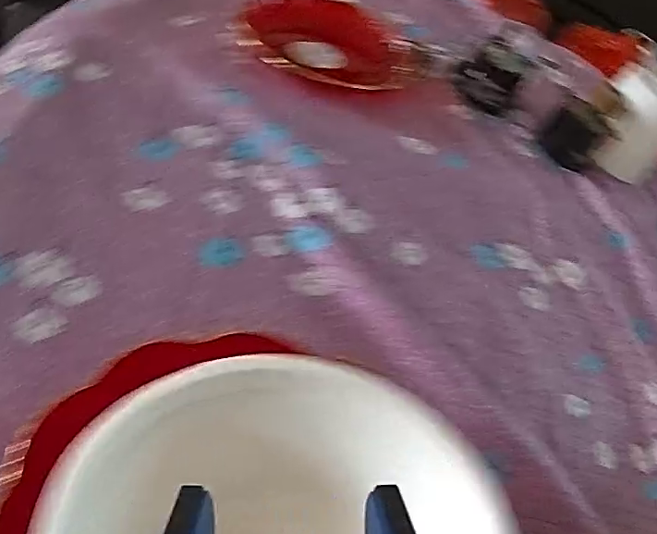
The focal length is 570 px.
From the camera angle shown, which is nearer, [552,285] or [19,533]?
[19,533]

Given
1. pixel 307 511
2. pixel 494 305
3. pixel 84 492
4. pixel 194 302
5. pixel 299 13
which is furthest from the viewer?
pixel 299 13

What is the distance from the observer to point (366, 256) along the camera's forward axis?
14.09 inches

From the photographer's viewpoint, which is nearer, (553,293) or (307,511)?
(307,511)

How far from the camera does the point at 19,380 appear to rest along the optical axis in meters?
0.237

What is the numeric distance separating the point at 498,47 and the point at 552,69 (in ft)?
0.611

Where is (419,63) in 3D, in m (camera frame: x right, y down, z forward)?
(0.091, -0.202, 0.532)

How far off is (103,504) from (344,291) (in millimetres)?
205

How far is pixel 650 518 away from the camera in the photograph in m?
0.315

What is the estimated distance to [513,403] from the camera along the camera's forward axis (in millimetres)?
330

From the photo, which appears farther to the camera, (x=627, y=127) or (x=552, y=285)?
(x=627, y=127)

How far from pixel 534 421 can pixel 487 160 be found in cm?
23.8

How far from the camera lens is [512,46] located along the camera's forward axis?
507 millimetres

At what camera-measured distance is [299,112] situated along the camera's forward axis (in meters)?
0.424

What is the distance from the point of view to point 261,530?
185 millimetres

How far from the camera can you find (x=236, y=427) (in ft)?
0.608

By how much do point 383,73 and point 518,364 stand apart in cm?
28.1

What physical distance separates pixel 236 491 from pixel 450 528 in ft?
0.248

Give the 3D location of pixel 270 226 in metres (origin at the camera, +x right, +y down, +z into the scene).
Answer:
(-0.036, -0.025, 0.350)

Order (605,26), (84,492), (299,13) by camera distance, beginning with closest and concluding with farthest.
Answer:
1. (84,492)
2. (299,13)
3. (605,26)

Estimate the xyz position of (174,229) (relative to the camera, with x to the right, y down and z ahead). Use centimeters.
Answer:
(-9.0, -2.3, 32.5)

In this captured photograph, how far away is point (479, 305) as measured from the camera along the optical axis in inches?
14.48

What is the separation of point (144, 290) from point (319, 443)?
14.9 centimetres
